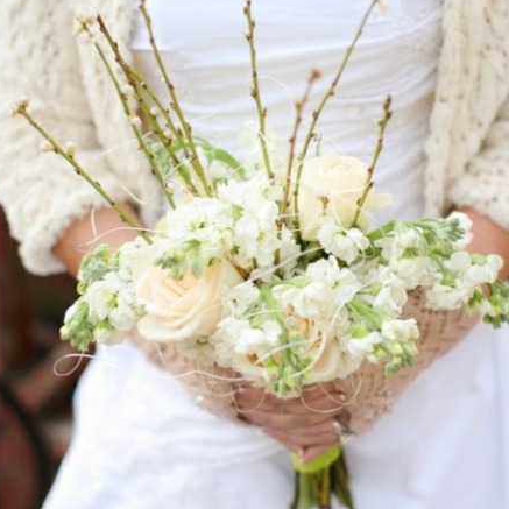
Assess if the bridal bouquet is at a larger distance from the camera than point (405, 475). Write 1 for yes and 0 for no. 0
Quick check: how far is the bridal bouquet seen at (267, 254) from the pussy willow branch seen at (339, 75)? 0.13 metres
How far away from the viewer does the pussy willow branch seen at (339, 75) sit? 1.08 metres
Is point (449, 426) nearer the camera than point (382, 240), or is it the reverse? Point (382, 240)
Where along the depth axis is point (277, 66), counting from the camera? 1.33 metres
